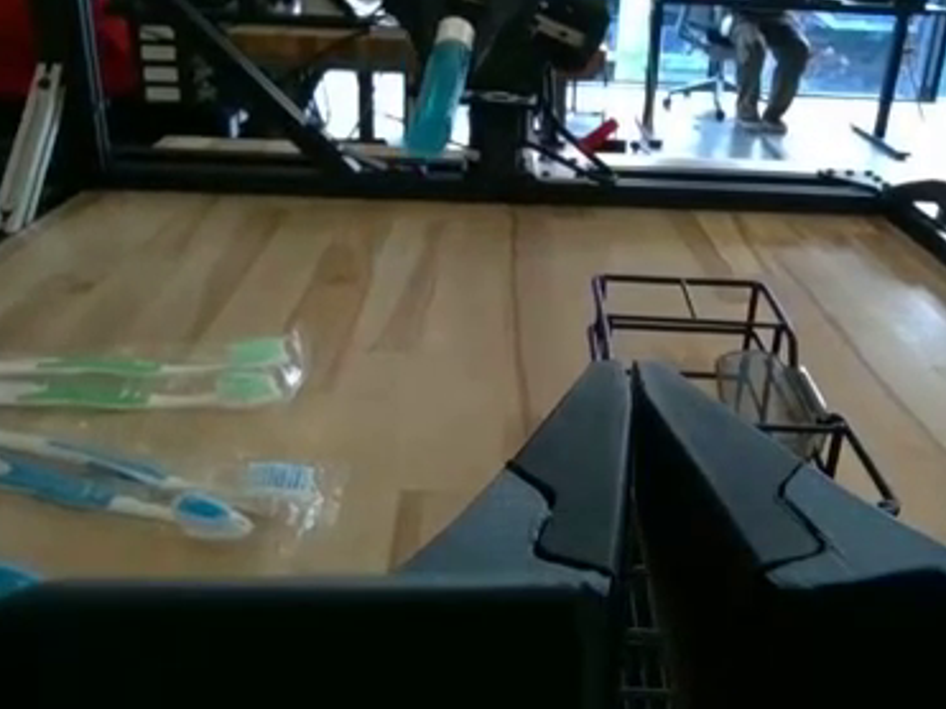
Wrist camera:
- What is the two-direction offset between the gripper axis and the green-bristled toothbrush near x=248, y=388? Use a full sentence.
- The alignment correction needed for the green-bristled toothbrush near x=248, y=388 in the end effector's frame is 7.0 in left and 6.3 in down.
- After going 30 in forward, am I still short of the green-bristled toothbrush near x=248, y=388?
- no
